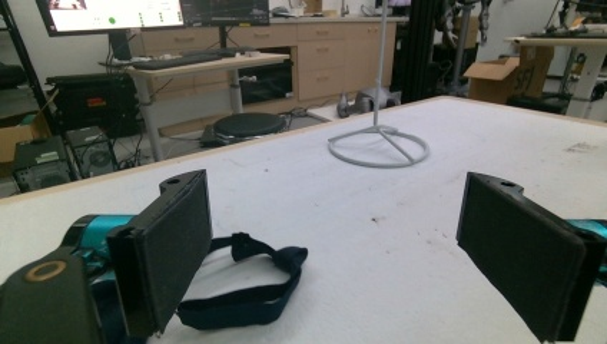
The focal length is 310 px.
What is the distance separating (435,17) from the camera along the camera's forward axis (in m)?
3.267

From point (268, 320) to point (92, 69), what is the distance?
3.000 m

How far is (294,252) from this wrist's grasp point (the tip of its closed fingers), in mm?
117

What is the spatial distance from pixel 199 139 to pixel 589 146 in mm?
2266

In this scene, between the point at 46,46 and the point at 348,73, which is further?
the point at 348,73

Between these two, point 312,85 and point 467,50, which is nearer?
point 312,85

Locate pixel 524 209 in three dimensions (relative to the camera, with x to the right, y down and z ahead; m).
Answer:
(0.052, 0.009, 0.072)

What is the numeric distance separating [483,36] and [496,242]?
442.0cm

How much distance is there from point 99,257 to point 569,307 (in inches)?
3.95

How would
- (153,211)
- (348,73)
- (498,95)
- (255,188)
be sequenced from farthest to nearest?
1. (348,73)
2. (498,95)
3. (255,188)
4. (153,211)

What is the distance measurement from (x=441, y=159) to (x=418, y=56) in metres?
2.988

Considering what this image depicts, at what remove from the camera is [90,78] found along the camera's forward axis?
7.299 feet

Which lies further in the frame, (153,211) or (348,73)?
(348,73)

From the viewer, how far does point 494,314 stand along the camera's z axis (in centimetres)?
18.7

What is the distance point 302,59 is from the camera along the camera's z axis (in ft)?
9.492

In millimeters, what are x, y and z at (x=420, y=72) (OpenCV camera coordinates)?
(1151, -985, 3061)

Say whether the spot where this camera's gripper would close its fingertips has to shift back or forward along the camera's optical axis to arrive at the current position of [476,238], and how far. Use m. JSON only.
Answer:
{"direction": "back", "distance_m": 0.022}

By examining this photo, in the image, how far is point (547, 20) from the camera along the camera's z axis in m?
4.145

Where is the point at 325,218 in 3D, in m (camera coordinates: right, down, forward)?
(0.020, 0.042, 0.284)

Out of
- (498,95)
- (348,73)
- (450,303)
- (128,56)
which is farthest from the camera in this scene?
(348,73)

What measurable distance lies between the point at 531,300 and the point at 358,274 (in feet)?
0.513

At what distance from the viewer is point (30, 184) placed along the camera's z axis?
1.124 m

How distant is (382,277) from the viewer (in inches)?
8.55

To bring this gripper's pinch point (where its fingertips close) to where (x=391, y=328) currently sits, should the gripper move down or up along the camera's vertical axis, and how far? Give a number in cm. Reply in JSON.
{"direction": "down", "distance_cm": 8.4}

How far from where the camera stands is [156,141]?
1698 millimetres

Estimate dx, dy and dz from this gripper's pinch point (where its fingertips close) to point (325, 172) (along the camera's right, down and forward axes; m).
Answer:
(0.017, -0.007, 0.257)

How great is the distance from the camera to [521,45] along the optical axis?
5.756 ft
